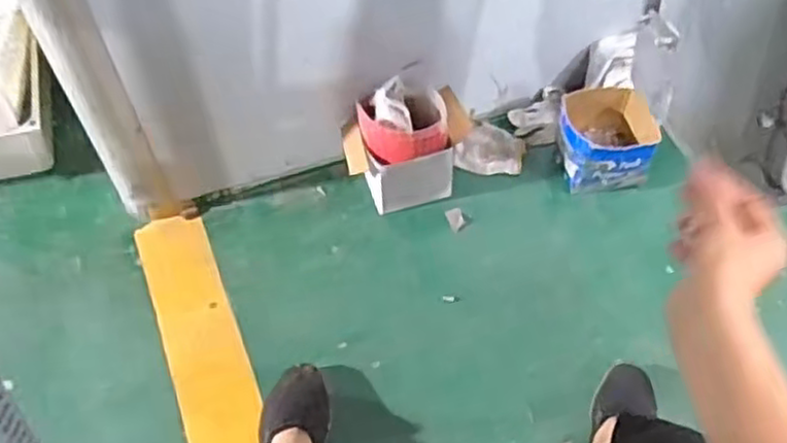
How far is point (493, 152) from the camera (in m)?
1.280
